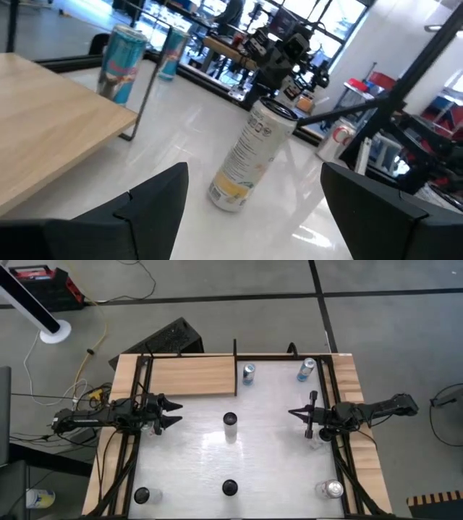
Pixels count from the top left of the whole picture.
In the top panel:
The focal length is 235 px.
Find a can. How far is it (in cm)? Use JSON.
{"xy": [249, 155], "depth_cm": 28.4}
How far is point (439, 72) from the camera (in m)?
4.160
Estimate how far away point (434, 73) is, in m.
4.181
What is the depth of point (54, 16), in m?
3.119
